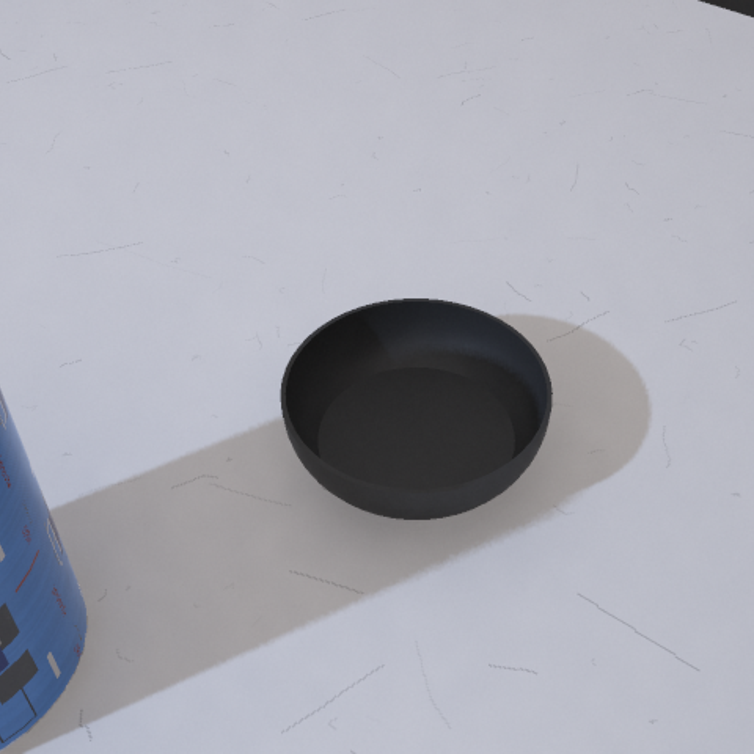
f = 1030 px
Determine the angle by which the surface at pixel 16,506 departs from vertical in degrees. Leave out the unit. 0
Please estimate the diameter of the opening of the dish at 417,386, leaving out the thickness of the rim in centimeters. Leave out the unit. 8.3
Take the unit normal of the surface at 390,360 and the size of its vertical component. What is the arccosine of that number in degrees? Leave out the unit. 50
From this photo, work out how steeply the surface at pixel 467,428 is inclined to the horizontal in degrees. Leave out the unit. 0
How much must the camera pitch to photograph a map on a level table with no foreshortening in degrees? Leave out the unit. 45
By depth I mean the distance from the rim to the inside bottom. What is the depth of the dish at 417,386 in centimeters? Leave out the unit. 2.3
